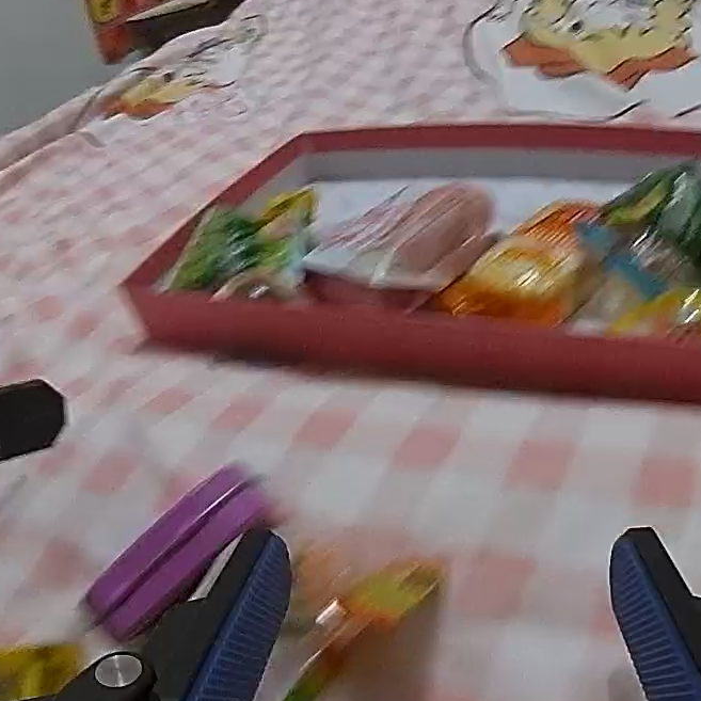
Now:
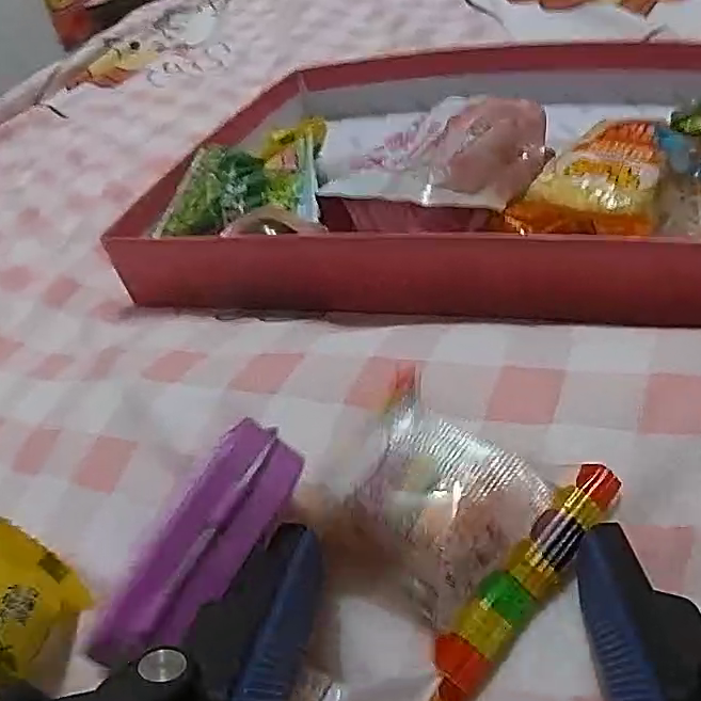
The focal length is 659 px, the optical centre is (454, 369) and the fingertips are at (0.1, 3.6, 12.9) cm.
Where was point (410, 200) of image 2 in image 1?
[364, 280]
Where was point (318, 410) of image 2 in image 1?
[271, 448]
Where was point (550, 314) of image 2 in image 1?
[469, 380]
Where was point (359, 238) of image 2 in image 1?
[320, 311]
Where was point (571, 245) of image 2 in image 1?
[484, 331]
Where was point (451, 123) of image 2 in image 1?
[416, 205]
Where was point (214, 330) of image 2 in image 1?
[206, 372]
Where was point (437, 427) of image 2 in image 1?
[354, 471]
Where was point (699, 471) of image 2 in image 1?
[541, 524]
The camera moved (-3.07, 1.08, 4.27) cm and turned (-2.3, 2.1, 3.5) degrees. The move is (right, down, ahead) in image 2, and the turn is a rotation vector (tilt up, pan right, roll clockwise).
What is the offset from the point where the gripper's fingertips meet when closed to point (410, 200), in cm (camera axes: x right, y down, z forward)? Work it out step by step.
In image 1: (364, 280)
Lens distortion: small
Without the rotation = (364, 280) rotated by (2.3, -2.1, -3.5) degrees = (332, 259)
Shift in x = 332 - 410 = -78 px
Pixels from centre = 332 - 454 = -122 px
Depth = (focal length * move right - pixels from centre * move ahead) / shift = (659 * (-3.07) - (-122) * 4.27) / (-78) = (-2023.13 - (-520.94)) / (-78) = -1502.19 / (-78) = 19.3 cm
Right of the camera ≈ -1.3 cm
Down from the camera ≈ -5.1 cm
Offset = (right, down, depth) - fingertips = (-1.3, -5.1, 19.3) - (0.1, 3.6, 12.9) = (-1.4, -8.7, 6.4) cm
Between the fingers? no
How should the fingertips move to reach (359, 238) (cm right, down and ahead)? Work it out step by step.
In image 1: (320, 311)
Lens distortion: small
Without the rotation = (320, 311) rotated by (2.3, -2.1, -3.5) degrees = (290, 293)
Shift in x = 290 - 359 = -69 px
Pixels from centre = 290 - 454 = -164 px
Depth = (focal length * move right - pixels from centre * move ahead) / shift = (659 * (-3.07) - (-164) * 4.27) / (-69) = (-2023.13 - (-700.28)) / (-69) = -1322.85 / (-69) = 19.2 cm
Right of the camera = (x - centre x) * depth / focal length = (359 - 454) * 19.2 / 659 = -2.8 cm
Down from the camera = (y - centre y) * depth / focal length = (238 - 369) * 19.2 / 659 = -3.8 cm
Offset = (right, down, depth) - fingertips = (-2.8, -3.8, 19.2) - (0.1, 3.6, 12.9) = (-2.9, -7.4, 6.3) cm
Between the fingers? no
